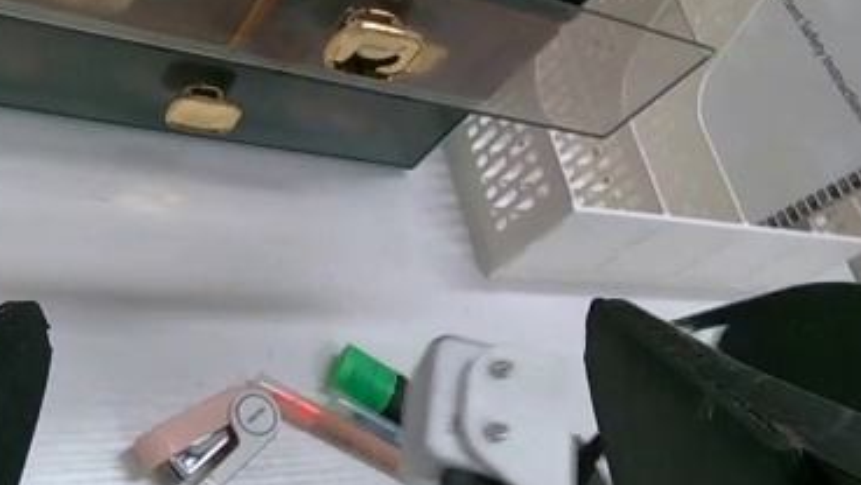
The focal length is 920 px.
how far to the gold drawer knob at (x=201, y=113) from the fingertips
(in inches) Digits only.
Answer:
13.9
